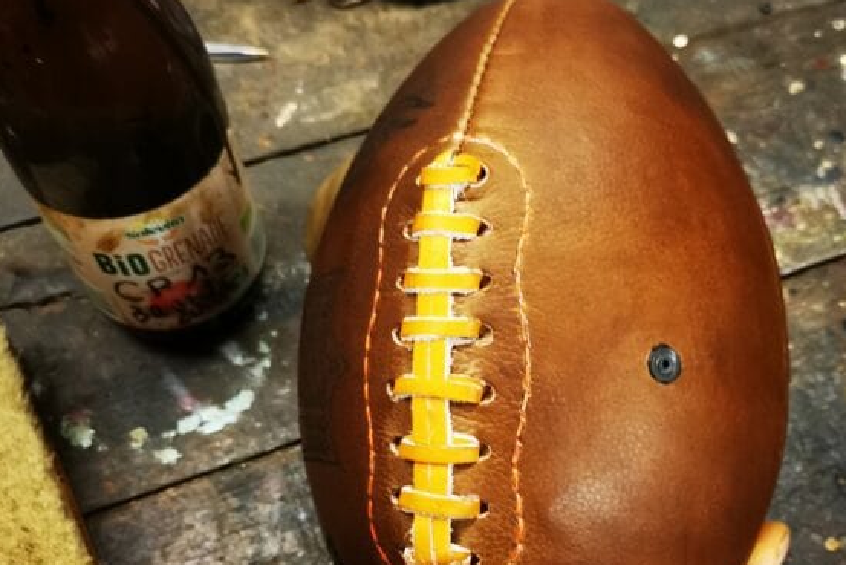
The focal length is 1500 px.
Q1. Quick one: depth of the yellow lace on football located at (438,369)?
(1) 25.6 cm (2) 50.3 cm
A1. 2

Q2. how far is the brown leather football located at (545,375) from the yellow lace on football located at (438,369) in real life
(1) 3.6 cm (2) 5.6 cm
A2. 1

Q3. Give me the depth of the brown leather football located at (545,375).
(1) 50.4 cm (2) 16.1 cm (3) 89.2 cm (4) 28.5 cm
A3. 1

